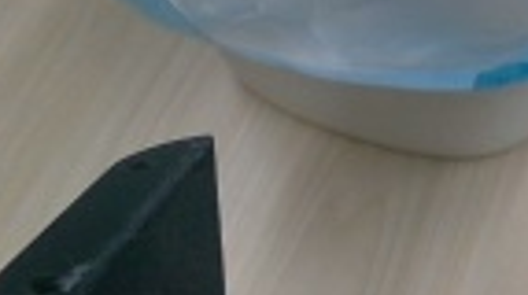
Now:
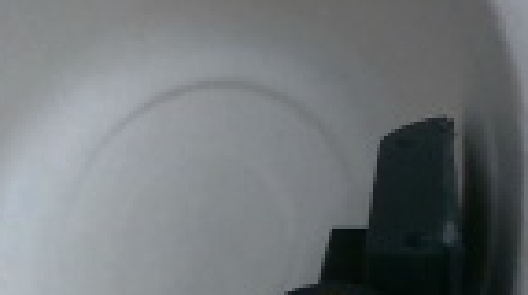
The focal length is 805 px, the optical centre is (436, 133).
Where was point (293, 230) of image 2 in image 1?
out of view
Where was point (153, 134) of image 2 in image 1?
out of view
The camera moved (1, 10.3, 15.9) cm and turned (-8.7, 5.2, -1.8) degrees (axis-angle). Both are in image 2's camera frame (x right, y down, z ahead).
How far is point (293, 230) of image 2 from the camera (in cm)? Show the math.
Match in image 1: out of view, so can't triangulate
Estimated depth ≈ 14.3 cm
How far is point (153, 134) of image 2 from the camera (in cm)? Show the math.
Match in image 1: out of view, so can't triangulate
Estimated depth ≈ 15.3 cm
